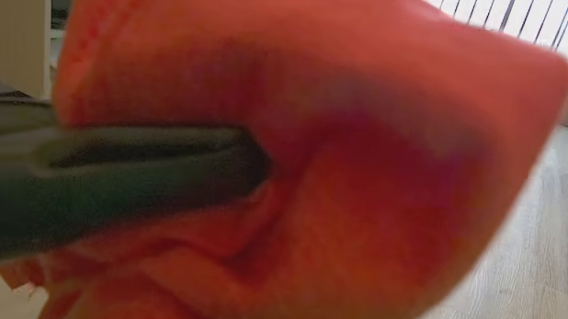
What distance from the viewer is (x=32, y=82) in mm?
1208

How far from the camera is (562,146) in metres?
2.53

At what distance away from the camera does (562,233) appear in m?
1.52

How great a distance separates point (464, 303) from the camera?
106.2cm

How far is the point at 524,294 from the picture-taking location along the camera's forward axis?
1150 mm

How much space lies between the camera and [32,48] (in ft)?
3.87

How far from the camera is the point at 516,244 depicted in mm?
1379

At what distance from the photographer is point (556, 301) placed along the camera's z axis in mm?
1150
